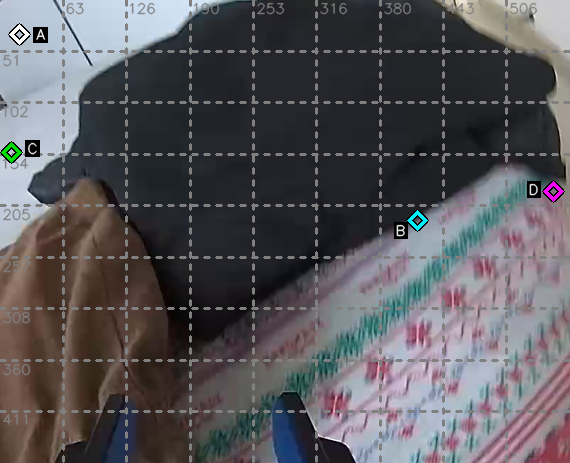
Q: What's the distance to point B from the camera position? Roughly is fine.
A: Around 11 inches.
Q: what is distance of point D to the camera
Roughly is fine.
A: Around 11 inches.
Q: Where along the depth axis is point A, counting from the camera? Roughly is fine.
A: Around 72 inches.
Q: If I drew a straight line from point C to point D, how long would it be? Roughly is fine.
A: Around 37 inches.
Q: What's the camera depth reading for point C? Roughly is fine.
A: Around 32 inches.
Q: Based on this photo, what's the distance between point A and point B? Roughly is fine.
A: Around 92 inches.
